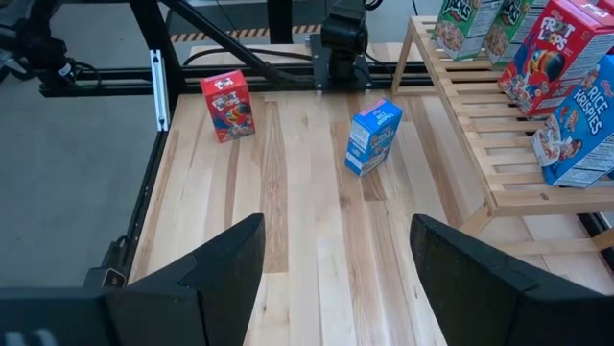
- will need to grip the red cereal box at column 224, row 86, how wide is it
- 7.4 centimeters.
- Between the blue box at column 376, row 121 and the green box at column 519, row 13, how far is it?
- 24.1 centimeters.
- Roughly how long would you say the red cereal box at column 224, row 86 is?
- 12.7 centimeters.
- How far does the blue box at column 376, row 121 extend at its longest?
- 13.8 centimeters.
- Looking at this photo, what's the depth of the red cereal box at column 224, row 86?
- 52.3 centimeters.
